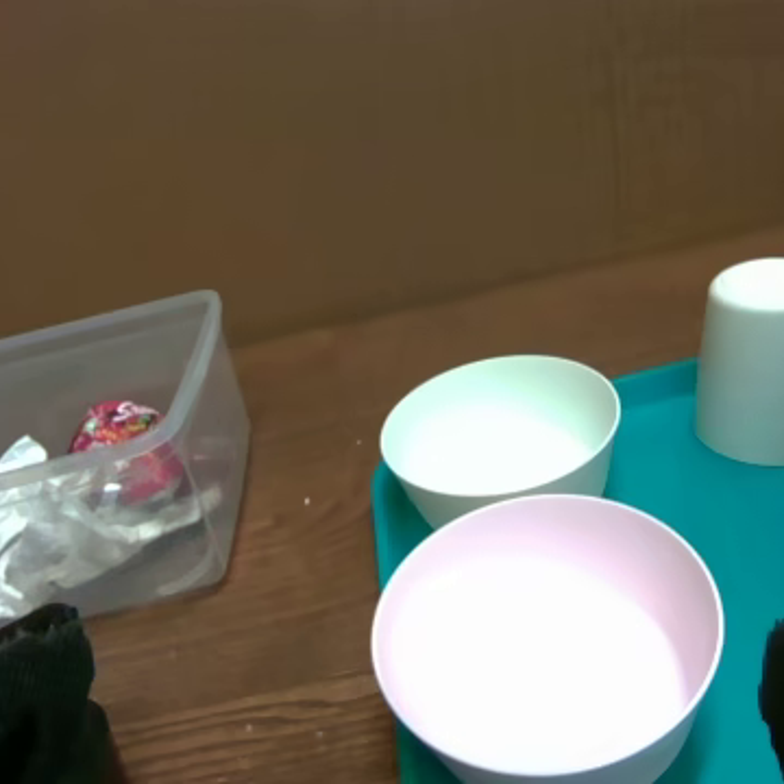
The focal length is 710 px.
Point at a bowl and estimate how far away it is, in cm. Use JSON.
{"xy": [549, 610], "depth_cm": 28.5}
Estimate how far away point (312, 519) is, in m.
0.395
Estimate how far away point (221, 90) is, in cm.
53.2
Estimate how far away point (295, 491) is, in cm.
42.2
